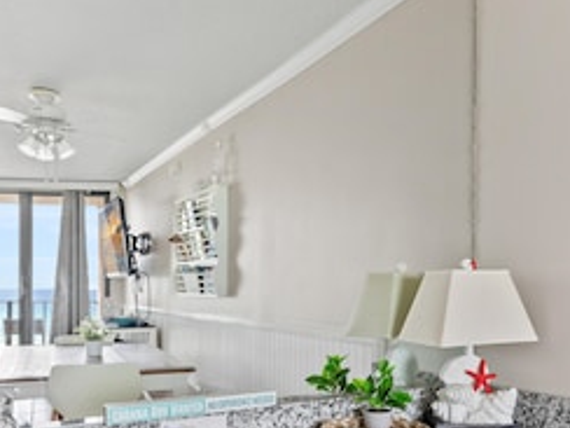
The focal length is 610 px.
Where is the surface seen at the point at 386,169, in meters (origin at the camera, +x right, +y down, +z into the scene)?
(0.33, -0.13, 2.01)

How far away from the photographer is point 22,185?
1.38 meters

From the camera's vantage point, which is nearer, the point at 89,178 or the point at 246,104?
the point at 89,178

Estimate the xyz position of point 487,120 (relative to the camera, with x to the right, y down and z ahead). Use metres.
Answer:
(0.67, -0.29, 2.09)

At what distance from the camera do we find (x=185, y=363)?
156 centimetres

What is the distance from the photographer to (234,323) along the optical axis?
169 centimetres

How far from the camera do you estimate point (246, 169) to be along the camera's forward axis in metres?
1.83

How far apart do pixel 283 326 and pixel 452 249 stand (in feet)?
2.16

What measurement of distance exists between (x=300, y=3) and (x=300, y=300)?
0.90 m

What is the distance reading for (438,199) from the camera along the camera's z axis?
6.73 feet

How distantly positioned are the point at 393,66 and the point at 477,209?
1.79 ft

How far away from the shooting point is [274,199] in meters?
1.85

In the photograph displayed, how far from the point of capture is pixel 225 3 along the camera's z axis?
1.82 metres

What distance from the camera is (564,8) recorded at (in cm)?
190

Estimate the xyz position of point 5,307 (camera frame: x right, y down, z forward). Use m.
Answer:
(-0.61, 0.22, 1.34)

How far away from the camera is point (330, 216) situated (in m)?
1.91

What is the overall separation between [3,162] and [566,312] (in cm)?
153

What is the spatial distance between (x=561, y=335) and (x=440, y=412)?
0.42 meters

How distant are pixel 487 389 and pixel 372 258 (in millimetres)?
524
